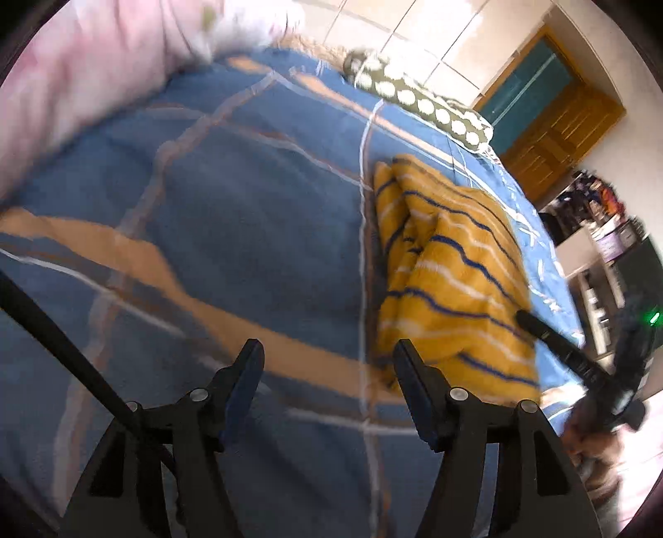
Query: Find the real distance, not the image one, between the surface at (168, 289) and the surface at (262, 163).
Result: 14 centimetres
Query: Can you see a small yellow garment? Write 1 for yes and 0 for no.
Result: 1
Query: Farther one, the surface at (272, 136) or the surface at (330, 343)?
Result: the surface at (272, 136)
